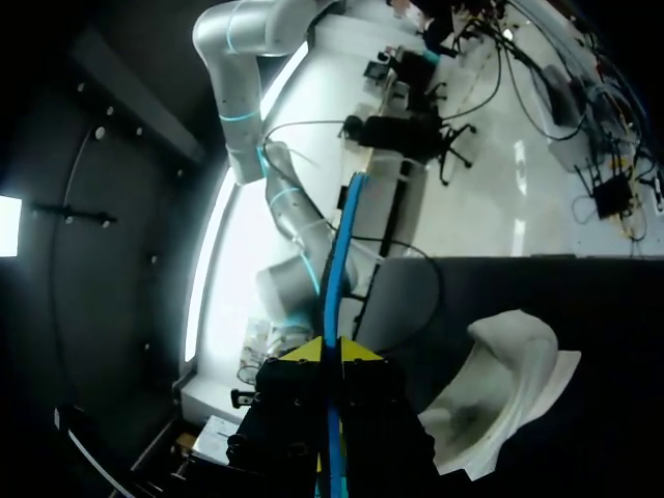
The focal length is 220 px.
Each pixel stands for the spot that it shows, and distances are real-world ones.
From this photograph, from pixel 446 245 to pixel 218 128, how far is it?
3.425 metres

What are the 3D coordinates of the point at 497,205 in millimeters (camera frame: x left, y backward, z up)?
(-1070, -1108, 317)

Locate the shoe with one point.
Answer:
[508,379]

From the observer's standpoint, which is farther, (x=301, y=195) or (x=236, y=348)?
(x=236, y=348)

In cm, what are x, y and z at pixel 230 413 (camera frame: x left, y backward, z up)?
(156.4, -243.5, -243.1)

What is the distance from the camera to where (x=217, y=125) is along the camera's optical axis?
8.566 ft

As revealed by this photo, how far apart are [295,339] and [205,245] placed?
9.117 ft

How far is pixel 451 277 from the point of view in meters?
0.351

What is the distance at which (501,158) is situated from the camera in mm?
1082

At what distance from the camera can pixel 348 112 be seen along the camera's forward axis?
3062 mm

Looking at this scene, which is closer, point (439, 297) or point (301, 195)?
point (439, 297)

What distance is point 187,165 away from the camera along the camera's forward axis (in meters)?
2.459

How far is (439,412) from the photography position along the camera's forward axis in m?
0.132

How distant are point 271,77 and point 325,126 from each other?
49.83 inches

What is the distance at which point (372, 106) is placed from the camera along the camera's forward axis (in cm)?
306.2

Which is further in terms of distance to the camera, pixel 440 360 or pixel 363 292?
pixel 363 292

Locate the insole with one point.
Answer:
[338, 250]

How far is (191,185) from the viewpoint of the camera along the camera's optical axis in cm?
264.3

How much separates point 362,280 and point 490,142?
2.464 metres
